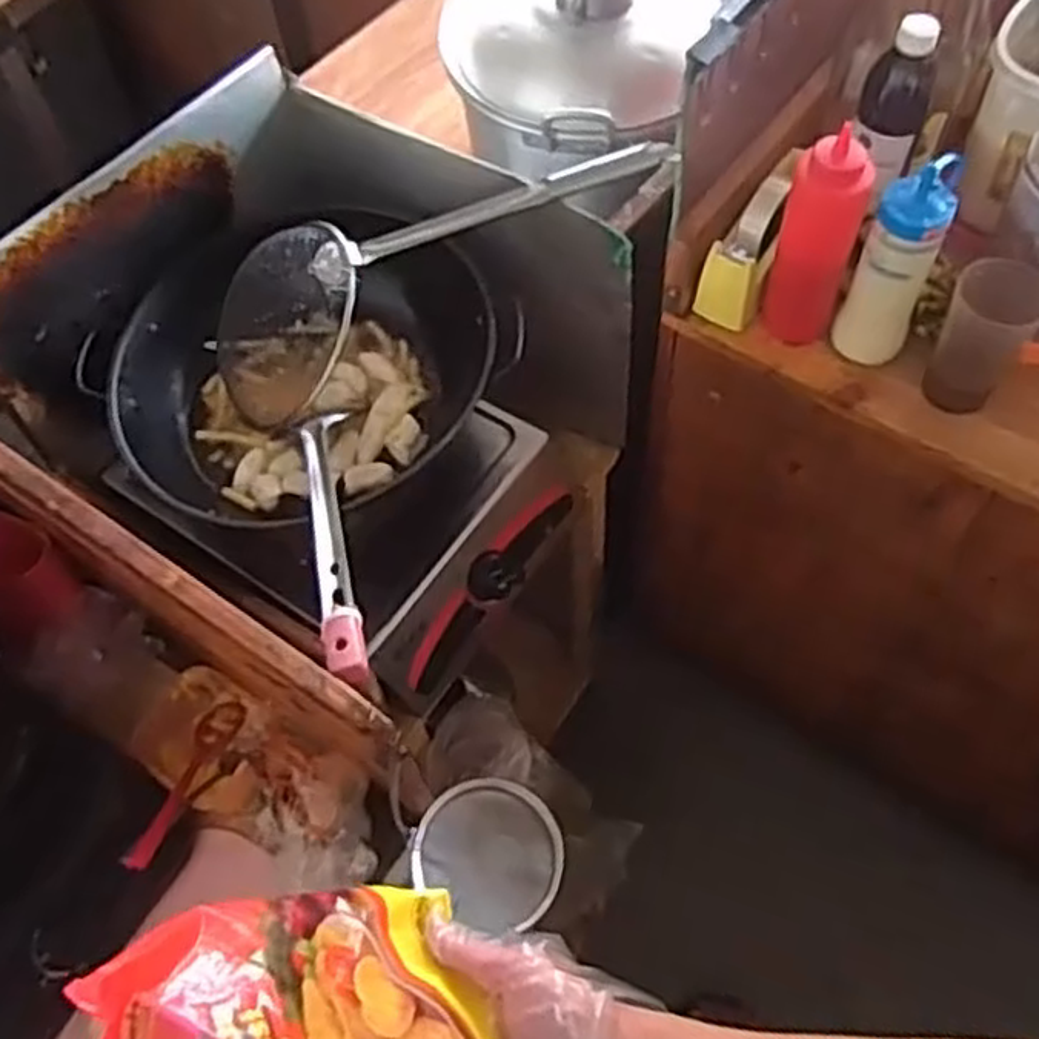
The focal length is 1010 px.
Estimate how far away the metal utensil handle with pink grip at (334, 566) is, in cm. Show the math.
Edge pixels: (322, 414), (344, 682)
Physical span across the view: about 20.3 cm
Span in pixels = sqrt((344 - 322)^2 + (682 - 414)^2) = 269 px
Depth = focal length * physical span / span in pixels = 1010 * 20.3 / 269 = 76.2 cm
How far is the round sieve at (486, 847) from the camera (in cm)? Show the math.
Edge pixels: (486, 778), (487, 934)
Physical span across the view: about 12.0 cm
Span in pixels = sqrt((487 - 486)^2 + (934 - 778)^2) = 156 px
Depth = focal length * physical span / span in pixels = 1010 * 12.0 / 156 = 77.7 cm
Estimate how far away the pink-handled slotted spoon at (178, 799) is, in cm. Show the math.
Edge pixels: (236, 700), (125, 868)
Physical span across the view: about 16.3 cm
Span in pixels = sqrt((236 - 125)^2 + (868 - 700)^2) = 201 px
Depth = focal length * physical span / span in pixels = 1010 * 16.3 / 201 = 81.9 cm
